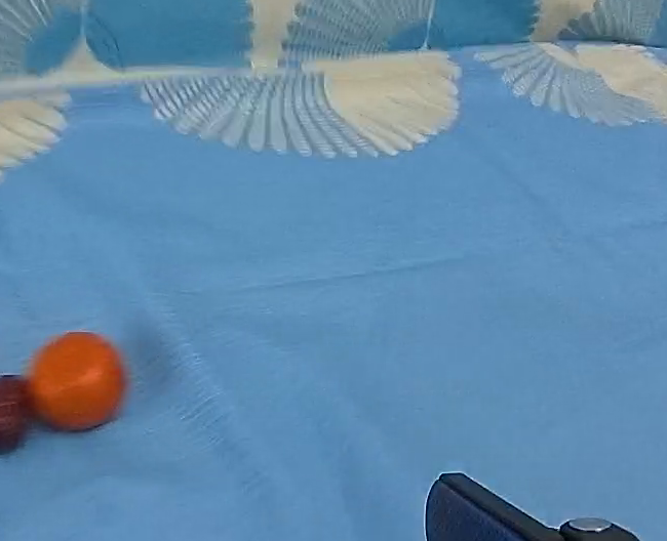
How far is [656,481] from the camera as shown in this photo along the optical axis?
29.6 centimetres

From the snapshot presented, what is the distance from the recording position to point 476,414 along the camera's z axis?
31.2 cm

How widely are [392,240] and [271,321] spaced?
10.0cm

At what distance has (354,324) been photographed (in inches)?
13.62

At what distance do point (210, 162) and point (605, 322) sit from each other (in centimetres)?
24.1

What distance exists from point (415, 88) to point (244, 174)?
192mm

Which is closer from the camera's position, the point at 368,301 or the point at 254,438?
the point at 254,438

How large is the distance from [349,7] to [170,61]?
0.510ft

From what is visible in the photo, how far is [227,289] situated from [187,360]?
0.053 meters

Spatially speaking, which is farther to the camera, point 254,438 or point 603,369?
point 603,369

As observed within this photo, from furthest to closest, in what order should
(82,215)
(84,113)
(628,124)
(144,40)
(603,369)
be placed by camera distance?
(628,124) → (144,40) → (84,113) → (82,215) → (603,369)

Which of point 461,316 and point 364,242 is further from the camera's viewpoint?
point 364,242

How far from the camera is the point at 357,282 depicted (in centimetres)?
37.3

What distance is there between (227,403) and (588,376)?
17.0cm

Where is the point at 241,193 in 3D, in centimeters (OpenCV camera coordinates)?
(-5.0, -4.3, 42.2)

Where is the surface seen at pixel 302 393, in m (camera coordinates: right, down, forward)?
(-0.012, 0.049, 0.302)

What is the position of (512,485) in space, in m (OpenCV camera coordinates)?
(0.071, 0.081, 0.283)

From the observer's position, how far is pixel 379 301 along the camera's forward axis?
14.29 inches

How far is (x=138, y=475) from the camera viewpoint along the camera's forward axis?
25.6 cm

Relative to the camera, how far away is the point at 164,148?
0.451 m

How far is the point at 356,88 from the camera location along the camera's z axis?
555 millimetres

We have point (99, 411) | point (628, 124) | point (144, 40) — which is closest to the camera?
point (99, 411)

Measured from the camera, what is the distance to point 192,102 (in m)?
0.506
